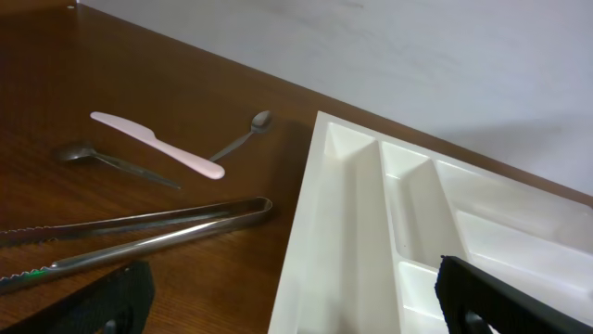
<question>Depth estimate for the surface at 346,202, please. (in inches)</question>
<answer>14.5 in</answer>
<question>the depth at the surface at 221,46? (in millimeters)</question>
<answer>594 mm</answer>
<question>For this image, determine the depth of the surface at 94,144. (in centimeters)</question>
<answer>32.4 cm</answer>
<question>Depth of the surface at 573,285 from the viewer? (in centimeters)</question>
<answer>36.6 cm</answer>
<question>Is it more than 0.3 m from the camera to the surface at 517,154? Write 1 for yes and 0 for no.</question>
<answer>1</answer>
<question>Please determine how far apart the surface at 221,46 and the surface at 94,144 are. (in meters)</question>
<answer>0.352 m</answer>
